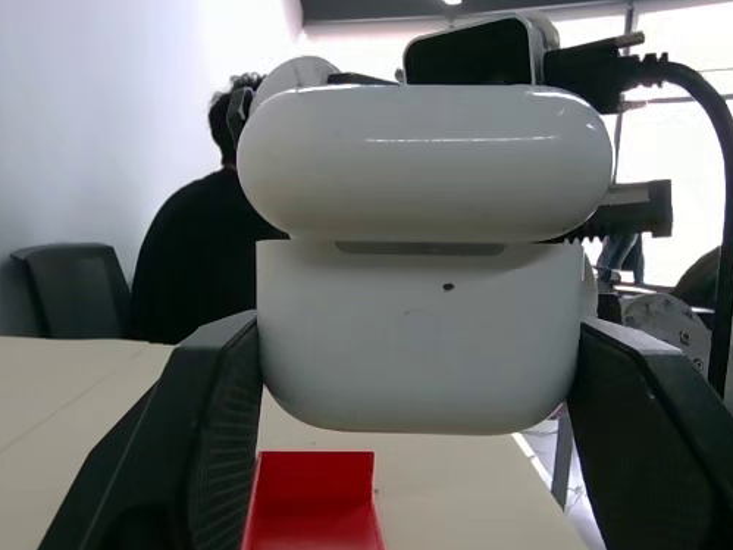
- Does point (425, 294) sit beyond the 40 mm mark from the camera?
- Yes
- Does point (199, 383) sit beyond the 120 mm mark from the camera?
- No
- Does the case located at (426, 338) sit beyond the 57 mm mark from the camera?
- Yes
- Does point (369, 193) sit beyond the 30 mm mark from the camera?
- Yes
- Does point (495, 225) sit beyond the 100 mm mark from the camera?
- No
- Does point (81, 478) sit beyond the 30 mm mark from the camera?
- Yes
